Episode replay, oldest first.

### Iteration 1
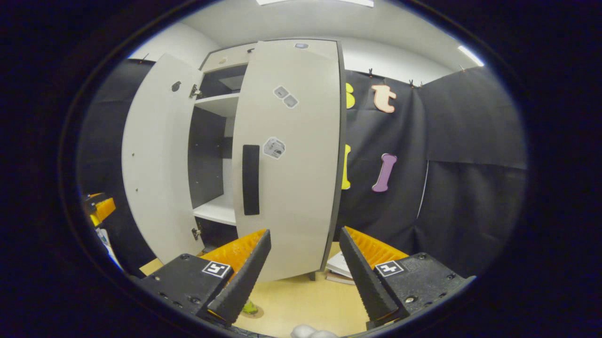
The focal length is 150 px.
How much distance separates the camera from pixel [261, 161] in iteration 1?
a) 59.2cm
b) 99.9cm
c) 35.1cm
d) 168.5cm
c

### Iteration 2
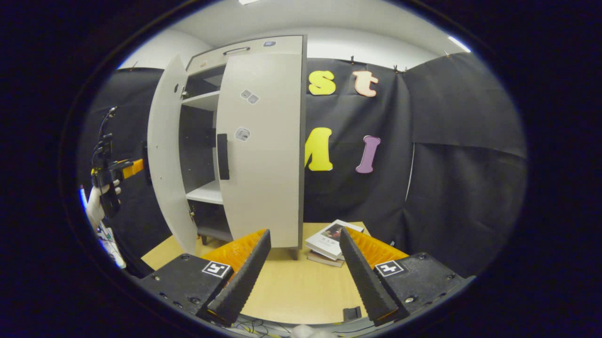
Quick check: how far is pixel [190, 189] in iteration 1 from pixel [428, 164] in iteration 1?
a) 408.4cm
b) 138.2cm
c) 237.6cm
b
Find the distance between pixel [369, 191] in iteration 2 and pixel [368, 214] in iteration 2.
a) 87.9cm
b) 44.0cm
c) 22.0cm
c
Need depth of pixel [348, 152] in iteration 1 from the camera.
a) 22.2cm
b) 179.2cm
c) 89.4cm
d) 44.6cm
c
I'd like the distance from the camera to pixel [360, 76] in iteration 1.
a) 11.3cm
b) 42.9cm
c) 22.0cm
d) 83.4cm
d
